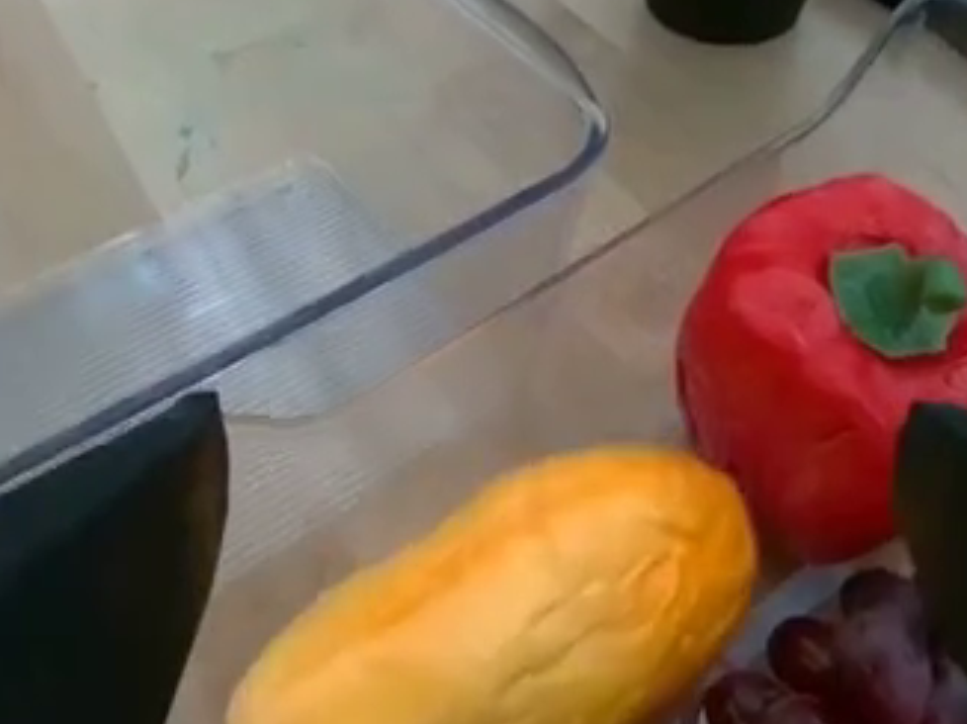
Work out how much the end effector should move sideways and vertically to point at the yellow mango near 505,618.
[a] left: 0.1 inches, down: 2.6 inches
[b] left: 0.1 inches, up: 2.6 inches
[a] left: 0.1 inches, down: 2.6 inches
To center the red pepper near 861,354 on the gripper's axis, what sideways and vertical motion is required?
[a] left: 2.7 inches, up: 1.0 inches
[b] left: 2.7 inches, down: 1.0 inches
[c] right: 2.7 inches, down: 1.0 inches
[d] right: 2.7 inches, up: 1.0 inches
[c] right: 2.7 inches, down: 1.0 inches
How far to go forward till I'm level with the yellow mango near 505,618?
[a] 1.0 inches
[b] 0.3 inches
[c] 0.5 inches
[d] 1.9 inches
[d] 1.9 inches
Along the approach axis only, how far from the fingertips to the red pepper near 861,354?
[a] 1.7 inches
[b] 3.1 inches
[b] 3.1 inches
